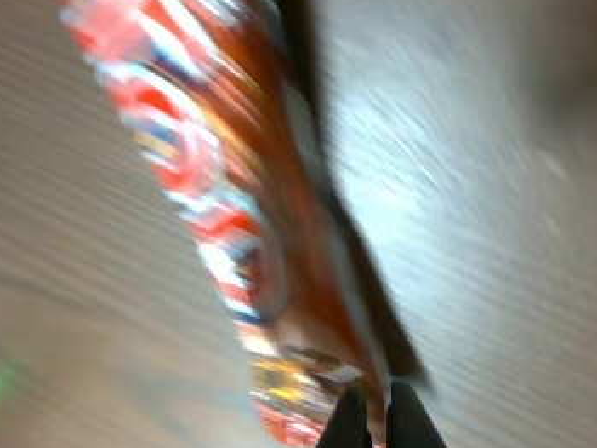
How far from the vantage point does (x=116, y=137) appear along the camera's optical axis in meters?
0.17

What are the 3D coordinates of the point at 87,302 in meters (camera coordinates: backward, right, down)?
(-0.223, -0.080, 0.030)

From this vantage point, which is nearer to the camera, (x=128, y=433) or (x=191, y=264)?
(x=191, y=264)

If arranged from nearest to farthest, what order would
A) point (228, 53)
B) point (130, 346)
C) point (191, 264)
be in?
point (228, 53) < point (191, 264) < point (130, 346)

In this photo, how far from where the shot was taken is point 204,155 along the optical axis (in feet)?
0.39

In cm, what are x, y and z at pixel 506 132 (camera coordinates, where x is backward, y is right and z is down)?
(-12.4, 4.9, -2.1)

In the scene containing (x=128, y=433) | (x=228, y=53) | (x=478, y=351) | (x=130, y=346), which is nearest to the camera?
(x=228, y=53)

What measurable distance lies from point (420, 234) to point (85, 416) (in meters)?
0.20

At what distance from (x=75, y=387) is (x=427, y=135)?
208mm

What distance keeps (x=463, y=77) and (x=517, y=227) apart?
0.04 meters

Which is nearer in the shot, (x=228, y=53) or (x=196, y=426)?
(x=228, y=53)

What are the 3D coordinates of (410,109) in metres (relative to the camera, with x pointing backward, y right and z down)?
(-0.131, 0.027, -0.027)

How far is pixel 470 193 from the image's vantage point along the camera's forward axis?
0.446ft

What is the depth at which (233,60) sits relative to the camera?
112 mm

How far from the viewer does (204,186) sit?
12.0cm

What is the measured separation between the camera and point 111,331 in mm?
227

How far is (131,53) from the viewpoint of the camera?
0.374 ft

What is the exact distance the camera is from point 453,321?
0.16 meters

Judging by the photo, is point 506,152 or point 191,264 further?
point 191,264

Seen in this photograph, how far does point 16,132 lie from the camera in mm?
188

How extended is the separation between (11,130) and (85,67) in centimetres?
4.3

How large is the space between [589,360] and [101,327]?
0.587 ft

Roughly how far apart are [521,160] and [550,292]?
39 millimetres
